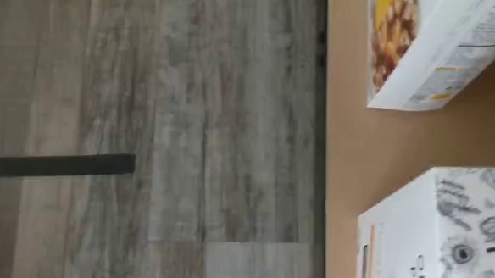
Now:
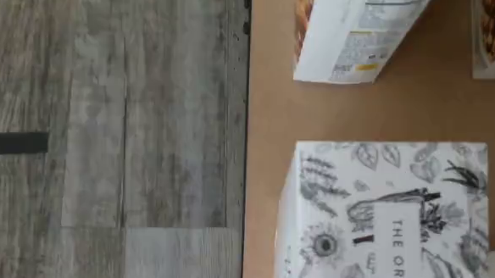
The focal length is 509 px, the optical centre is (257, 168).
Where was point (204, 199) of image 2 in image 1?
[277, 216]
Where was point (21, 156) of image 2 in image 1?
[111, 176]
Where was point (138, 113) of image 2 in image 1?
[215, 137]
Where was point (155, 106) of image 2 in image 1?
[230, 130]
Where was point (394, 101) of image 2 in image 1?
[461, 127]
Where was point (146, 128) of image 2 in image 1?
[222, 150]
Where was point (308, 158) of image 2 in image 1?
[443, 181]
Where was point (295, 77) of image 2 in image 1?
[369, 105]
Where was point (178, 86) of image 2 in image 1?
[251, 112]
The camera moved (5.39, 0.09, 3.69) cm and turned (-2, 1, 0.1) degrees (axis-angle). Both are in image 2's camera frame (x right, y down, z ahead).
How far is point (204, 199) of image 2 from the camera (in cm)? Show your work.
In image 1: (277, 216)
Lens distortion: small
With the camera's turn undone = (277, 216) rotated by (2, -1, -0.1) degrees = (268, 198)
Disparity in x = 268 − 204 = 64 px
Pixels from centre = 268 − 257 = 11 px
Depth = (focal length × move right − pixels from centre × move ahead) ÷ disparity = (509 × 5.39 − 11 × 3.69) ÷ 64 = (2743.51 − 40.59) ÷ 64 = 2702.92 ÷ 64 = 42.2 cm
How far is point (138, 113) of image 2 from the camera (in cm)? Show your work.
In image 1: (215, 137)
Lens distortion: small
With the camera's turn undone = (215, 137) rotated by (2, -1, -0.1) degrees = (206, 119)
Disparity in x = 206 − 138 = 68 px
Pixels from centre = 206 − 257 = -51 px
Depth = (focal length × move right − pixels from centre × move ahead) ÷ disparity = (509 × 5.39 − (-51) × 3.69) ÷ 68 = (2743.51 − (-188.19)) ÷ 68 = 2931.7 ÷ 68 = 43.1 cm
